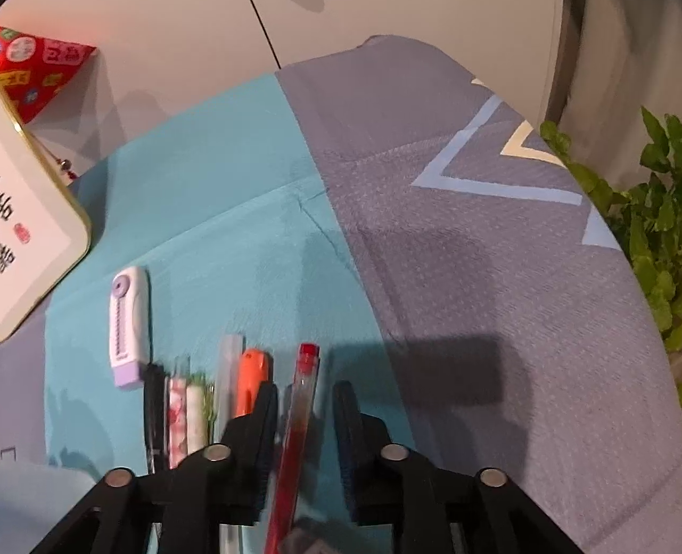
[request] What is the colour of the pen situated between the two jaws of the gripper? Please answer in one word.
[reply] Red
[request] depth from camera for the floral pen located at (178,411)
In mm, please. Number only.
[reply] 135
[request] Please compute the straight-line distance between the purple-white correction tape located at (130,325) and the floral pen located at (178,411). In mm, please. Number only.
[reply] 59
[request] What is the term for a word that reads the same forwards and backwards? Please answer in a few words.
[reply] A palindrome
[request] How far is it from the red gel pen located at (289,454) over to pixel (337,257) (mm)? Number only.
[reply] 97
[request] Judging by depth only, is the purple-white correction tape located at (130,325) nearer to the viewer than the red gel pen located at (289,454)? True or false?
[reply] false
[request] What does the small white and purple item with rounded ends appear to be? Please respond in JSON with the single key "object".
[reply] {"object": "correction tape"}
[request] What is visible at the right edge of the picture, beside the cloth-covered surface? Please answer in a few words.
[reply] A leafy green plant
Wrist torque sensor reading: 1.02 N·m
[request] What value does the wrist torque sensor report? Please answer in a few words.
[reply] 1.02 N·m
